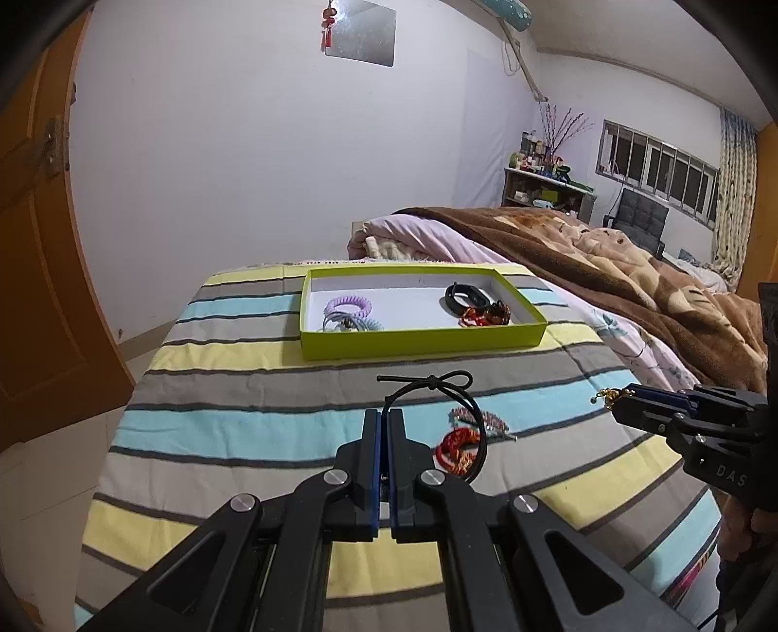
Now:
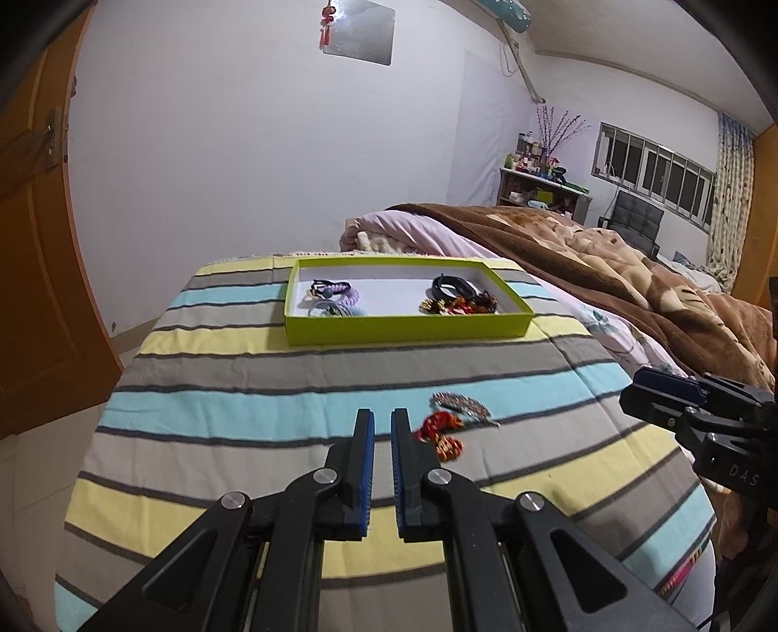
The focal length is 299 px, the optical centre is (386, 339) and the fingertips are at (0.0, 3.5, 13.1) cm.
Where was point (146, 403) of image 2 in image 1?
[161, 422]
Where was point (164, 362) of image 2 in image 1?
[176, 379]
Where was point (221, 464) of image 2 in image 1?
[241, 485]
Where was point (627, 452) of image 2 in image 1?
[639, 460]
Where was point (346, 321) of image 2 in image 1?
[362, 335]
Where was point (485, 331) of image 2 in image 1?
[500, 341]
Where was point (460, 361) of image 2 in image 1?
[477, 374]
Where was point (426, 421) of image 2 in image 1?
[447, 437]
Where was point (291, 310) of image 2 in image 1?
[305, 323]
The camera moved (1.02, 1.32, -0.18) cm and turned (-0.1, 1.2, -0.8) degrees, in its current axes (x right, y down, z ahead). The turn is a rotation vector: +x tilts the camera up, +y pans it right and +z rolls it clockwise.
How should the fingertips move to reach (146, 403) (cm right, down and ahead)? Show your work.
In image 1: (161, 422)
Lens distortion: too large to triangulate
Depth by eye ≈ 20.3 cm
Right of the camera ≈ -21.8 cm
Down from the camera ≈ 5.8 cm
From the fingertips = (right, down, depth) − fingertips = (-21.8, 5.8, 20.3) − (0.0, 3.5, 13.1) = (-21.8, 2.3, 7.2) cm
Would the fingertips close on that exact spot? no
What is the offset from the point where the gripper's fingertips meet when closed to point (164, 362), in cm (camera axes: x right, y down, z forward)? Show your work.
In image 1: (176, 379)
Lens distortion: too large to triangulate
Depth by eye ≈ 24.6 cm
Right of the camera ≈ -23.0 cm
Down from the camera ≈ 2.3 cm
From the fingertips = (right, down, depth) − fingertips = (-23.0, 2.3, 24.6) − (0.0, 3.5, 13.1) = (-23.0, -1.2, 11.5) cm
Would the fingertips close on that exact spot? no
